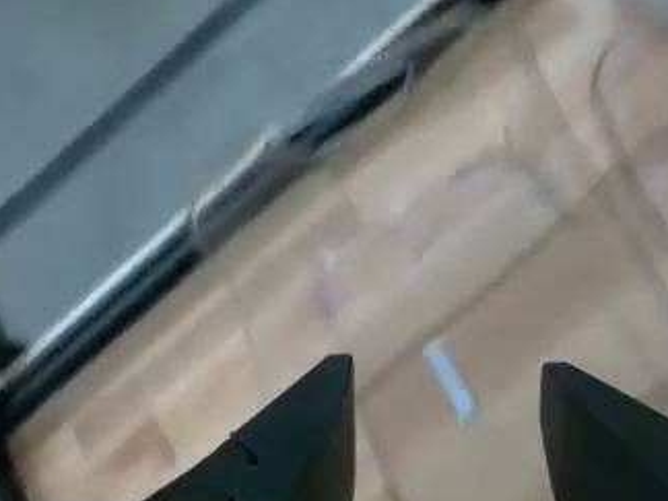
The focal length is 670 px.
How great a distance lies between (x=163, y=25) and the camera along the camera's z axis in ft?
6.023

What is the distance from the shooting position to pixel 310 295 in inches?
15.69

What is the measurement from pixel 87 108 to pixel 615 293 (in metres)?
1.764

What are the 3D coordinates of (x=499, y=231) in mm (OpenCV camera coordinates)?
(92, -10, 363)

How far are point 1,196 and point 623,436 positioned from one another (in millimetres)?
2030

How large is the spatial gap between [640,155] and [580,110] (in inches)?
1.71

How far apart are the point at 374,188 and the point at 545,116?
0.108 metres

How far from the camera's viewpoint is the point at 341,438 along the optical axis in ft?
0.283

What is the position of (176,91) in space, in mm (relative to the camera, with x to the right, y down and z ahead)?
(-392, -398, 1736)

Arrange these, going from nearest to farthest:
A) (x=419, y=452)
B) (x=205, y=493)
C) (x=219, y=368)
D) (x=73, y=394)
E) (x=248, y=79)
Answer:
(x=205, y=493), (x=419, y=452), (x=219, y=368), (x=73, y=394), (x=248, y=79)

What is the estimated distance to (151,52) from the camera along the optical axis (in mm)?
1822

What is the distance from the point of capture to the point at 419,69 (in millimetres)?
416

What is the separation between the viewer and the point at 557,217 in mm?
352

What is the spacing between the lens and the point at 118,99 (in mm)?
1815

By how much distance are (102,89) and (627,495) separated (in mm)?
1948

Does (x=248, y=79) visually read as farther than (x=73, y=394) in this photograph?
Yes

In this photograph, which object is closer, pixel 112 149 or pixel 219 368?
pixel 219 368

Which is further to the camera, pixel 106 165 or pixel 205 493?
pixel 106 165

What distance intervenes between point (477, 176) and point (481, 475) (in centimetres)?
16.4

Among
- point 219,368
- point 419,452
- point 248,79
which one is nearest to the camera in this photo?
point 419,452

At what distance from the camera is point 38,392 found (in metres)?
0.448

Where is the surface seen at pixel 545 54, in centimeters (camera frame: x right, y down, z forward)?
(12.5, -11.5, 38.6)

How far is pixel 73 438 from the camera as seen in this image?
17.17 inches
